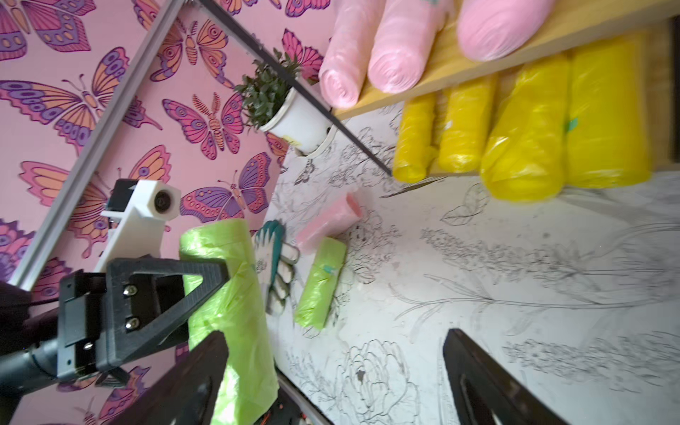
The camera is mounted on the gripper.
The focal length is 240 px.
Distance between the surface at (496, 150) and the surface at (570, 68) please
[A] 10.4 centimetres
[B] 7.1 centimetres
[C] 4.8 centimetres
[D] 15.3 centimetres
A
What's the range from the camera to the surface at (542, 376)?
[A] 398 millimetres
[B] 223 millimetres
B
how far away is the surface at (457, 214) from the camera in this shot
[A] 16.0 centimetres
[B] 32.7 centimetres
B
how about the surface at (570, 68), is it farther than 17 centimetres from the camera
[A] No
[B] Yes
B
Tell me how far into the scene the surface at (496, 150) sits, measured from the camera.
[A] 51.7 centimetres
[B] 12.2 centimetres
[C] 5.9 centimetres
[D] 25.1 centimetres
D
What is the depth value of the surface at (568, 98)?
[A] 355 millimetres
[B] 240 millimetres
B
